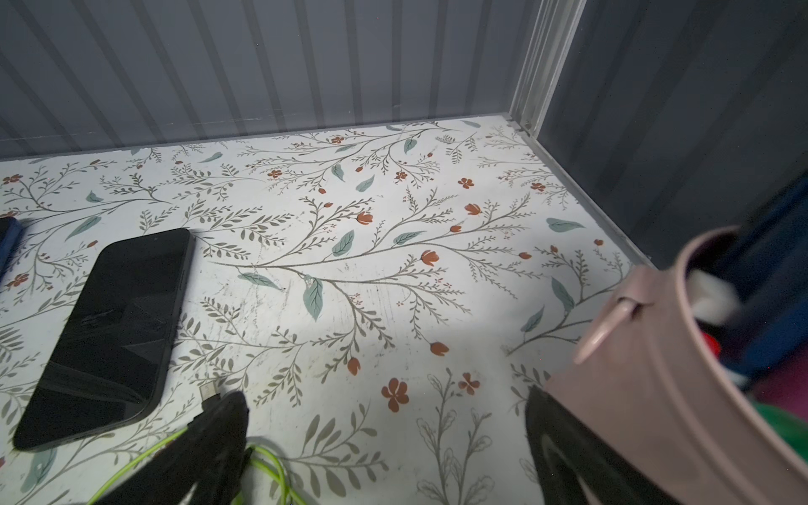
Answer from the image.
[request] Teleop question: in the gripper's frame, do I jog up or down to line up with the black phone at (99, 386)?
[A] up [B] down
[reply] B
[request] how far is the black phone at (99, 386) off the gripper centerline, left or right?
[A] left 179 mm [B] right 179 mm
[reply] A
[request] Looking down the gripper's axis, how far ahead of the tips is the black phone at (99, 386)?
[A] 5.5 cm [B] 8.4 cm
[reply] A
